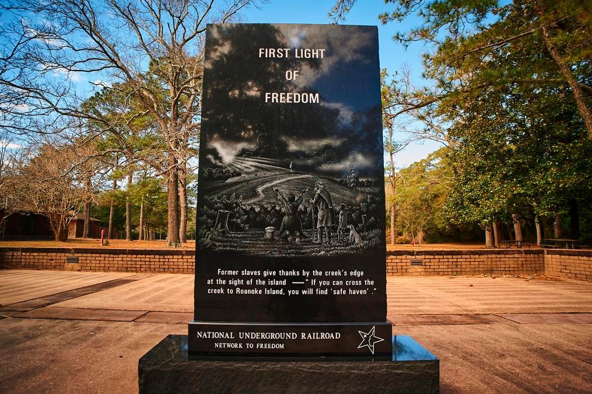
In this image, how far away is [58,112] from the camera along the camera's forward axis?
12.4m

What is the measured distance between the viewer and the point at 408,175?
33950 millimetres

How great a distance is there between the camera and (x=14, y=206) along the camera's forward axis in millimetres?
23215

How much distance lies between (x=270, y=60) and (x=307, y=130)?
736mm

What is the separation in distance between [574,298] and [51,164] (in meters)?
24.1

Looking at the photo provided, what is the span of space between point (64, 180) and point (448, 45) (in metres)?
16.1

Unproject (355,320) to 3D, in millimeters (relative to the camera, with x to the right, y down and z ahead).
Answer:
(498, 1038, 2657)

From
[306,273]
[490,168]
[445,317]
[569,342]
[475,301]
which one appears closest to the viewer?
[306,273]

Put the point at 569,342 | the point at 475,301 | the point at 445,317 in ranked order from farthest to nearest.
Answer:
1. the point at 475,301
2. the point at 445,317
3. the point at 569,342

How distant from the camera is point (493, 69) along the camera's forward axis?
9.03 meters

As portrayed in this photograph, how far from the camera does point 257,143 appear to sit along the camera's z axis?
9.18 ft

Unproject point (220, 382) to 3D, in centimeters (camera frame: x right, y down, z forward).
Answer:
(-58, 141, 238)

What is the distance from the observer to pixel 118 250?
31.6 feet

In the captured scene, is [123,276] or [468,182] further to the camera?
[468,182]

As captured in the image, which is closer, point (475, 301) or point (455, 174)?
point (475, 301)

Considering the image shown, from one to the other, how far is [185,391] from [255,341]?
0.62 meters

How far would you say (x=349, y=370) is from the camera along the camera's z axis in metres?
2.43

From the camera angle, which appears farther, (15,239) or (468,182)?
(15,239)

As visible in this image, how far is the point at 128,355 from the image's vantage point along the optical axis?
3279mm

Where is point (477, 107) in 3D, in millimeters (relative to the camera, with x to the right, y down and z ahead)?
(8679, -4294, 15285)

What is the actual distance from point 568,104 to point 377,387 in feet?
52.8

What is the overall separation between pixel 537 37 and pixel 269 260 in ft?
29.2

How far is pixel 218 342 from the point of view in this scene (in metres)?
2.54
